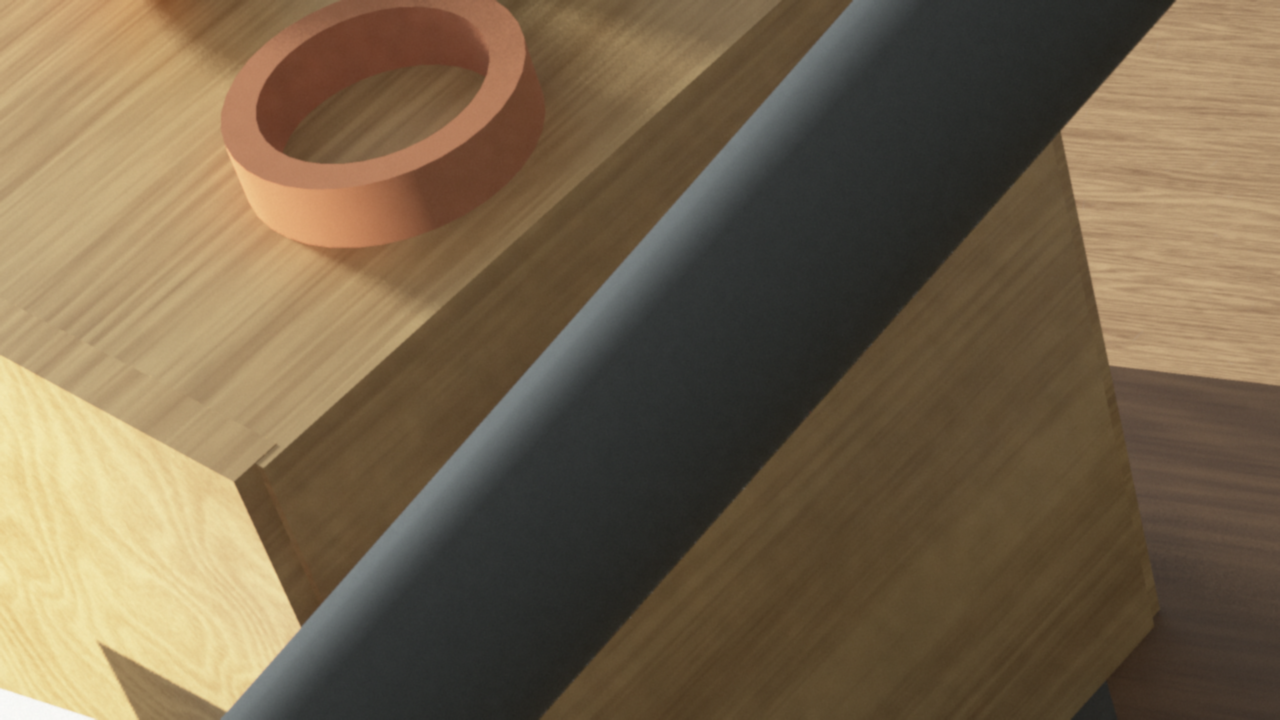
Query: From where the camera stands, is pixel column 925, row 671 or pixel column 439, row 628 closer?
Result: Pixel column 439, row 628.
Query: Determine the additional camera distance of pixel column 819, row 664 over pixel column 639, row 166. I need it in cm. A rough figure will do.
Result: ~17 centimeters.
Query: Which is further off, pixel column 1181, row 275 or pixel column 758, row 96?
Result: Pixel column 1181, row 275.
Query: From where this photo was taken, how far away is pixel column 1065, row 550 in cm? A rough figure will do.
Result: ~131 centimeters.
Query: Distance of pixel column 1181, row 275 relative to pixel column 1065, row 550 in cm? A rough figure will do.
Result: ~145 centimeters.
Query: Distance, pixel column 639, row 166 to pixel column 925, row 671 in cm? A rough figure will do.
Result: ~30 centimeters.
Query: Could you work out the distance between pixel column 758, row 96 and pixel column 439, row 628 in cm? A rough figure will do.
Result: ~45 centimeters.
